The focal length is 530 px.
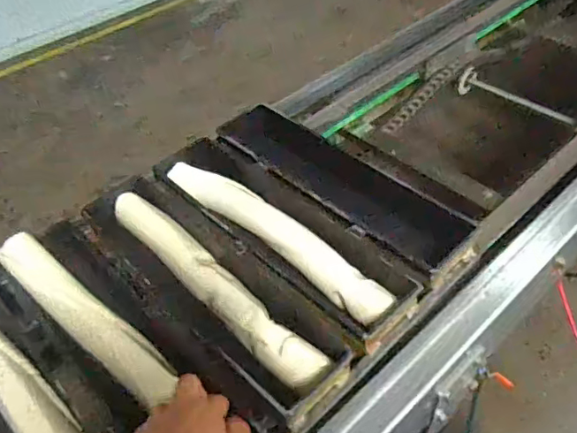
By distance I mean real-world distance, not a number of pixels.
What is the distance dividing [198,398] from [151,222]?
26.9cm

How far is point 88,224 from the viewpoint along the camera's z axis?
68.9 cm

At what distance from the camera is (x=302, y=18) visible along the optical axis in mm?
2661

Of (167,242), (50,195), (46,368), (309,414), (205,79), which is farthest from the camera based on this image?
(205,79)

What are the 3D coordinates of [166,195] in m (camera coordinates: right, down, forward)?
(-0.161, -0.027, 0.693)

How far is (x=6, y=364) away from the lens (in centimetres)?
54.3

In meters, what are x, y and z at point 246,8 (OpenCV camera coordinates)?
(-0.209, -1.027, 2.597)

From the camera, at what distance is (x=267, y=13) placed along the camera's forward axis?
2639 mm

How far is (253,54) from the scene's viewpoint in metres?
2.653

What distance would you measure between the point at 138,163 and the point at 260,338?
187.9cm

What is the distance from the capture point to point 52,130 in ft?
6.961

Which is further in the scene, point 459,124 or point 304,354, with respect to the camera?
point 459,124

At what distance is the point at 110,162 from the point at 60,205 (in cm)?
27.5

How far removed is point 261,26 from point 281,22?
0.331ft

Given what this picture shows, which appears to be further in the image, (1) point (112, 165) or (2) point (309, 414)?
(1) point (112, 165)

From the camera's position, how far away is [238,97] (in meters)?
2.675

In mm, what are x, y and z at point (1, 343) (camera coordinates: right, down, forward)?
(-309, 136, 566)

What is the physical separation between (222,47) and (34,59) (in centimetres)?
86.7

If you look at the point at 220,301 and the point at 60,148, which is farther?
the point at 60,148

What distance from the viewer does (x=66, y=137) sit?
2.132 meters

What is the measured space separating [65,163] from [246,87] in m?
0.968

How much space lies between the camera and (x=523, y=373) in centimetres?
140.0

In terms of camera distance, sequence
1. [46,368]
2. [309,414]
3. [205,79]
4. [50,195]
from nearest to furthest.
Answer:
[309,414]
[46,368]
[50,195]
[205,79]
